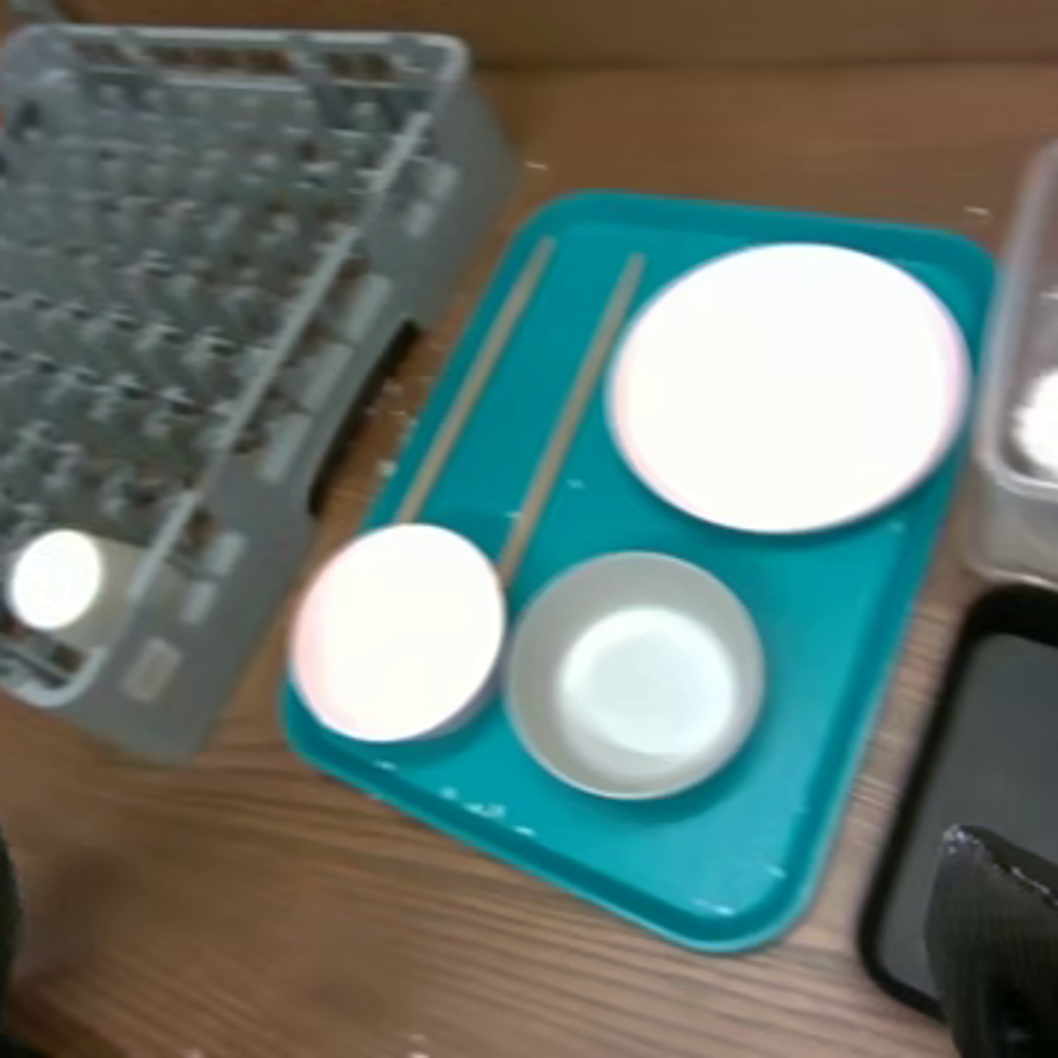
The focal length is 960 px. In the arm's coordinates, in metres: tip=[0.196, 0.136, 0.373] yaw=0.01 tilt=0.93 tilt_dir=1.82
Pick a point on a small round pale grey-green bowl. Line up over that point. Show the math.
Small round pale grey-green bowl: at (636, 656)
Where the gripper would land: (741, 976)
Gap right in the image ≈ -0.035 m
Gap up in the image ≈ 0.151 m
Image right, in the arm's axes = (cos(yaw), sin(yaw)) = (cos(0.01), sin(0.01)) = (1.000, 0.010)
Image up, in the arm's axes = (-sin(yaw), cos(yaw)) = (-0.010, 1.000)
Move = gap right × image right + gap up × image up = -0.035 × (1.000, 0.010) + 0.151 × (-0.010, 1.000) = (-0.037, 0.151) m
Target = tip + move = (0.196, 0.136) + (-0.037, 0.151) = (0.159, 0.287) m
Length of the move = √((-0.037)² + 0.151²) = 0.155 m
Lined up before the move (within 0.02 m)? 0.155 ≥ 0.02, so no
